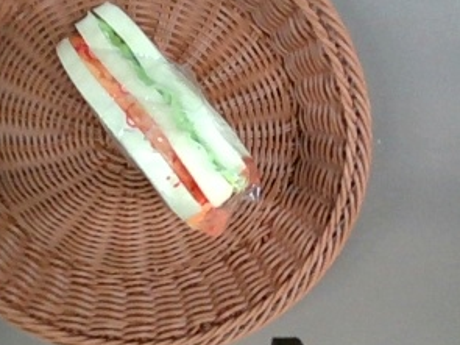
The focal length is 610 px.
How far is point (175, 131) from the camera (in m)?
0.31
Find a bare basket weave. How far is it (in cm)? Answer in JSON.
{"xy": [36, 211], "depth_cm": 42.7}
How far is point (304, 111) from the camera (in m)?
0.39
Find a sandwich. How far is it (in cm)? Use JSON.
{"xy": [173, 136], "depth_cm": 30.5}
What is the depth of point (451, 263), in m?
0.44
